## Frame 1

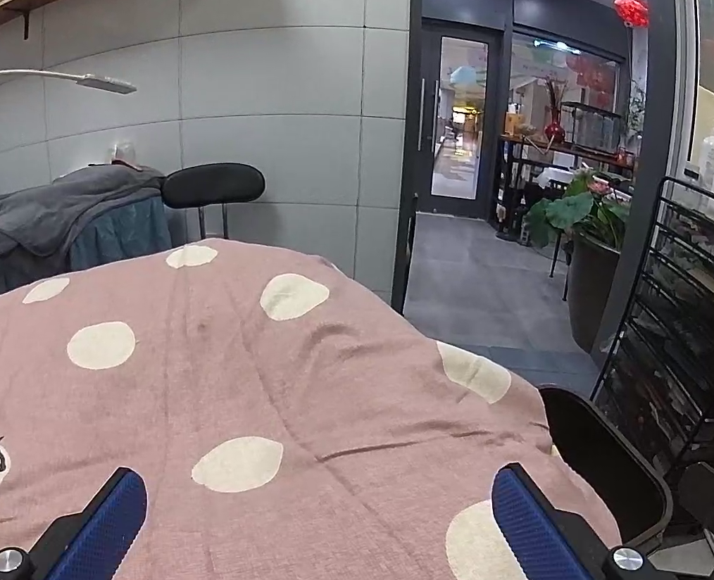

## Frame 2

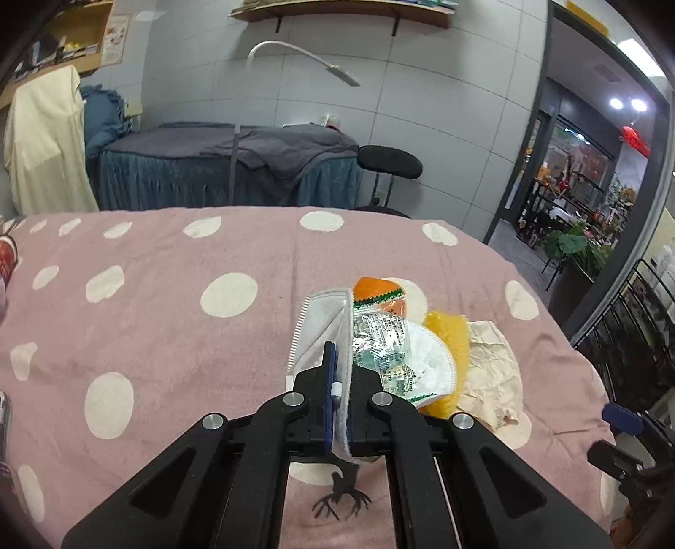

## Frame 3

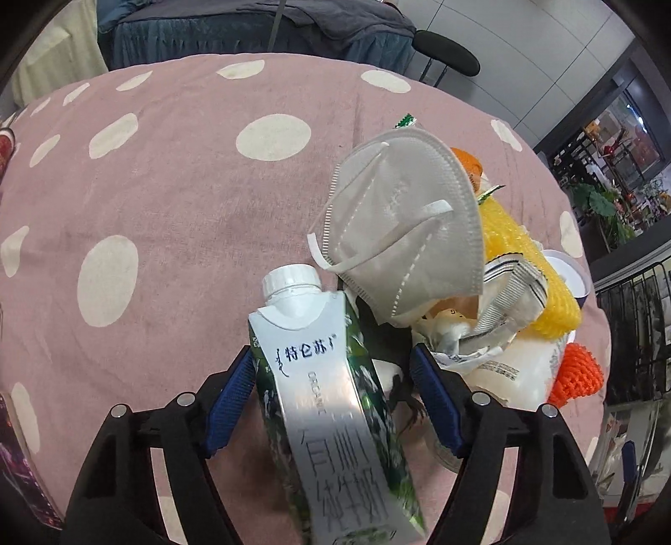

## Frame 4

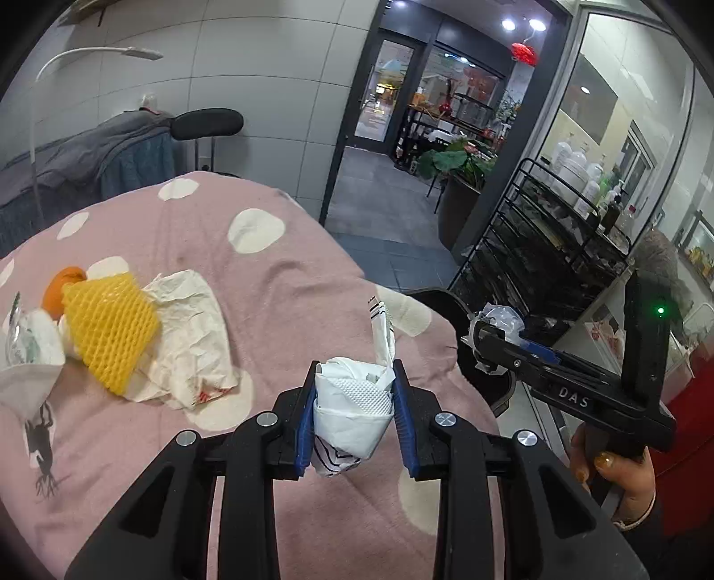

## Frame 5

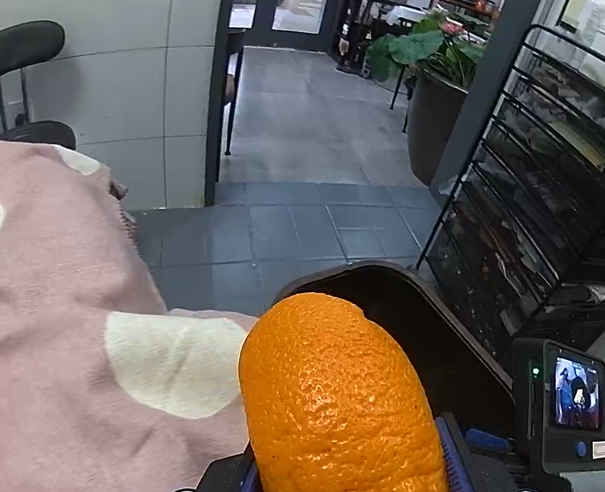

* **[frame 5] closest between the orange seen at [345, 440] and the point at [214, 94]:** orange seen at [345, 440]
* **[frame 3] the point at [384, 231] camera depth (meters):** 0.10
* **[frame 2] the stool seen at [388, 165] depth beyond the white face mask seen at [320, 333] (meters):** 0.98
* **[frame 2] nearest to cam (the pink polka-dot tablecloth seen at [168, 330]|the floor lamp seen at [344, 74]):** pink polka-dot tablecloth
